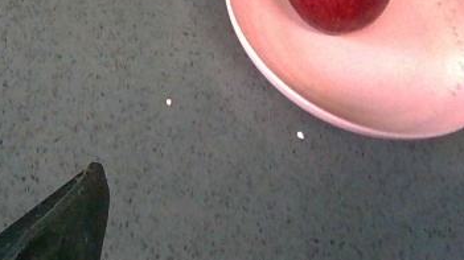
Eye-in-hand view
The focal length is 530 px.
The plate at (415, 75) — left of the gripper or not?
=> No
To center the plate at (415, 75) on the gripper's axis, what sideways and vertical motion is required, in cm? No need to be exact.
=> 10 to the right; 12 down
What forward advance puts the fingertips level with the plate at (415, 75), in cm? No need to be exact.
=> 26
